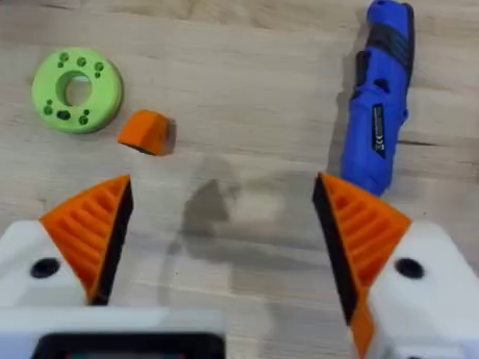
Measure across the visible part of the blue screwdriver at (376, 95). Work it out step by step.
Physical size ≈ 4.9 cm
Edges: (353, 90), (406, 102)
Size in pixels = √((406 − 353)² + (102 − 90)²) = 54 px
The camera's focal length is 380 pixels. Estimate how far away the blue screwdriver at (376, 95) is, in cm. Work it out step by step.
Distance = focal length × physical size ÷ size in pixels = 380 × 4.9 ÷ 54 = 34.5 cm
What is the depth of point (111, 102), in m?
0.387
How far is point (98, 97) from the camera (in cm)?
38.7
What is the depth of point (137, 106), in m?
0.406
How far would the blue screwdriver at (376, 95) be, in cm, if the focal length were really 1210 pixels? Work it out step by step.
Distance = focal length × physical size ÷ size in pixels = 1210 × 4.9 ÷ 54 = 109.8 cm
